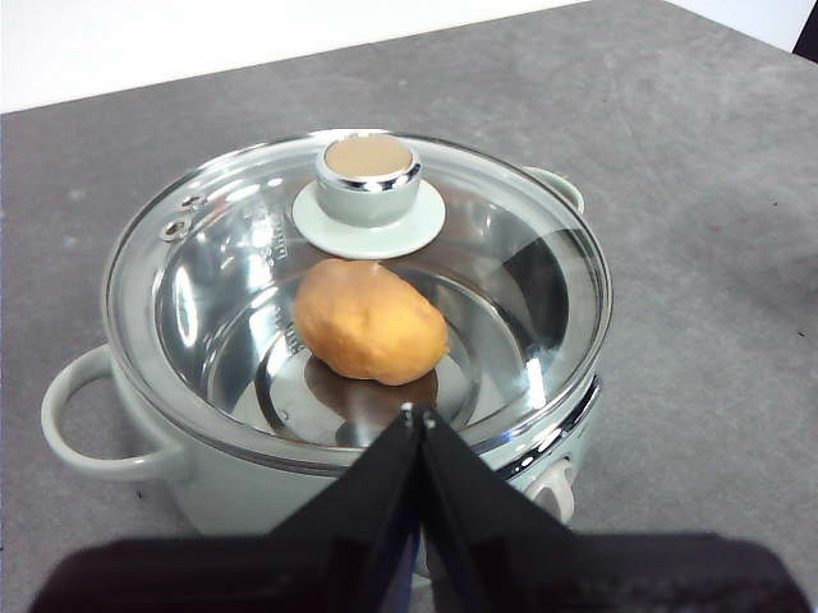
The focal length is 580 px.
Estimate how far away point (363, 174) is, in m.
0.24
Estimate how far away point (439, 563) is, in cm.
9.9
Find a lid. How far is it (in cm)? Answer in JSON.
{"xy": [208, 267], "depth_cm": 32.8}
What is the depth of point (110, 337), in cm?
24.4
